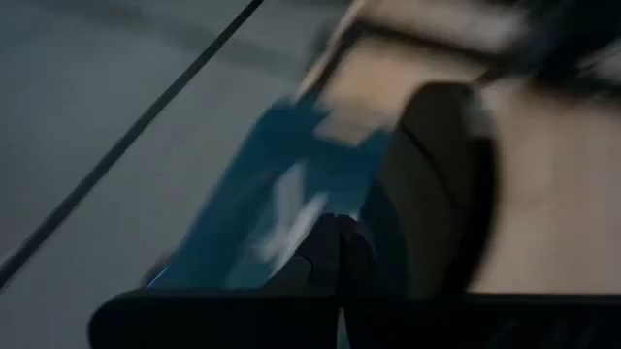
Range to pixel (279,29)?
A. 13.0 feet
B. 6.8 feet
B
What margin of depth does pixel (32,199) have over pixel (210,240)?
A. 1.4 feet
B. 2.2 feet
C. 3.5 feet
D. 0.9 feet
C
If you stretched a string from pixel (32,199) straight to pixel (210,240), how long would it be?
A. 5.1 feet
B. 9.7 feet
A
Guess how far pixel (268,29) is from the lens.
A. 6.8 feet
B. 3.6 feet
A
